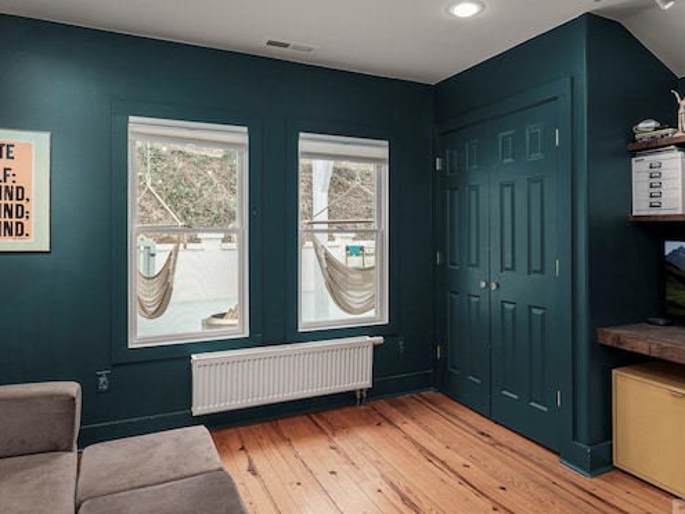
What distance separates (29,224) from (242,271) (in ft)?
4.25

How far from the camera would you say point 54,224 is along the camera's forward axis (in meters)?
3.13

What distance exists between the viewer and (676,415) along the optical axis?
2.47 meters

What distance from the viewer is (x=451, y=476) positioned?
2801 millimetres

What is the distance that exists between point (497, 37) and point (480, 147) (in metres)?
0.77

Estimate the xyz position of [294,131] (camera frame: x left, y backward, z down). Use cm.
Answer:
(35, -372, -93)

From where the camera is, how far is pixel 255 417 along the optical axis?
367cm

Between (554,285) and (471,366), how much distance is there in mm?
1076

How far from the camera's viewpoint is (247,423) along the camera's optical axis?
3.63 m

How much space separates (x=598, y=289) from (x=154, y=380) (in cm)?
284

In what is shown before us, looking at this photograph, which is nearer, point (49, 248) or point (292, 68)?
point (49, 248)

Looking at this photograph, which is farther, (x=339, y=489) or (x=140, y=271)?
(x=140, y=271)

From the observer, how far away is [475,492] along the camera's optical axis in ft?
8.56

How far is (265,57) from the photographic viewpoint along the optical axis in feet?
11.9

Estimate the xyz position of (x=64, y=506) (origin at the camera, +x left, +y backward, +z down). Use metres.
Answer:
(0.94, -1.77, 0.84)

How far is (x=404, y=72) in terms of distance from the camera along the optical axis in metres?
3.90

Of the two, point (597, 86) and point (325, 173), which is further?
point (325, 173)

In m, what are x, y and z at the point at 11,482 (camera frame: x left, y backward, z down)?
(1.19, -1.91, 0.82)

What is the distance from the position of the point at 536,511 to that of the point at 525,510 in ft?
0.17

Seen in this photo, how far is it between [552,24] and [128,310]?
3173mm

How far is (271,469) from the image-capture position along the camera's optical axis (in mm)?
2951
